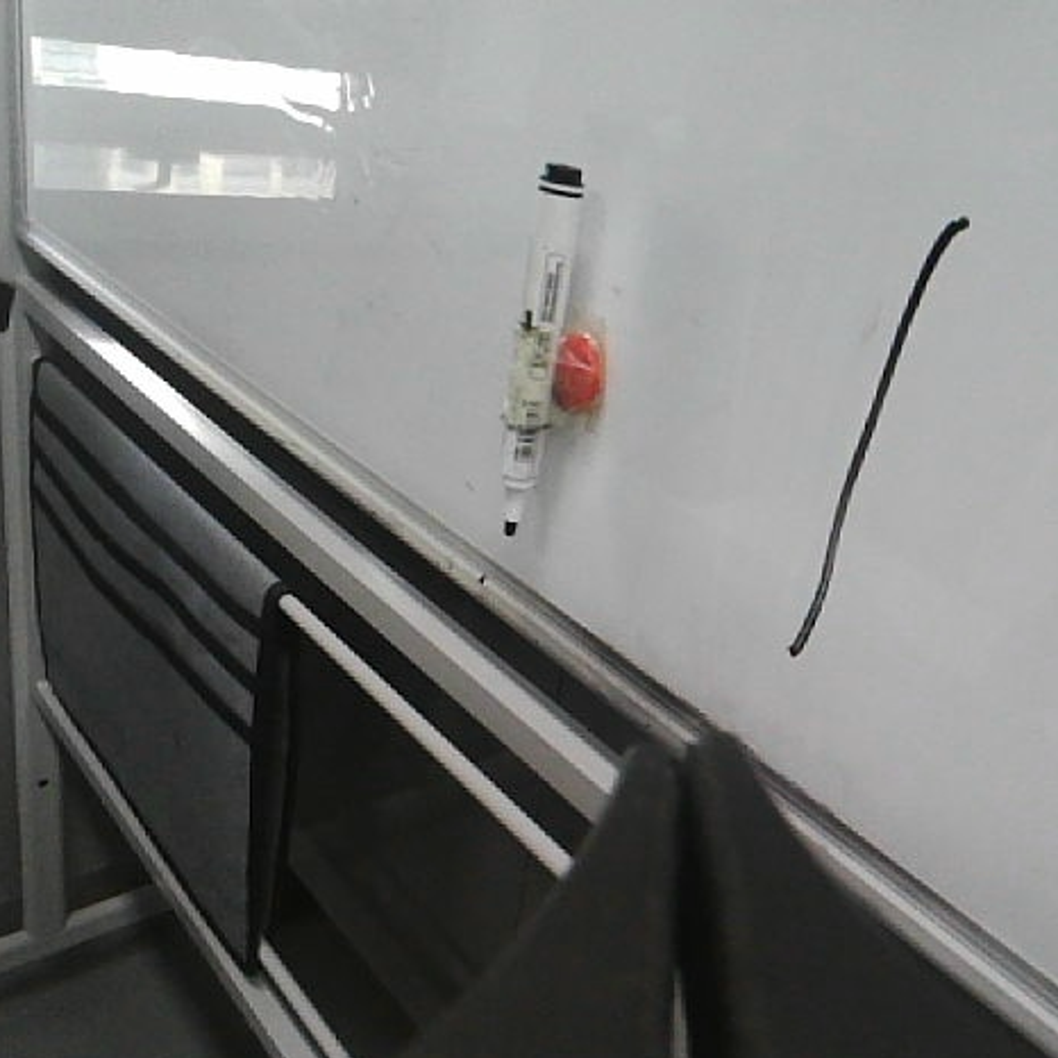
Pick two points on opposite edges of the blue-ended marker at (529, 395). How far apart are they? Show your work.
Real size ≈ 13.6 cm
Edge pixels: (507, 535), (565, 167)
Size in the image = √((565 - 507)² + (535 - 167)²) = 373 px
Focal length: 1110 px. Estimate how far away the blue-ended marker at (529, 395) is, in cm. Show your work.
Distance from the camera = focal length × real size / size in the image = 1110 × 13.6 / 373 = 40.5 cm
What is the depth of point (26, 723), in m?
1.058
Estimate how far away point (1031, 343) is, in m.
0.280
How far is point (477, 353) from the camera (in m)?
0.452
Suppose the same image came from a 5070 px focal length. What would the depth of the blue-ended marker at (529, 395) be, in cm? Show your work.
Distance from the camera = focal length × real size / size in the image = 5070 × 13.6 / 373 = 184.9 cm
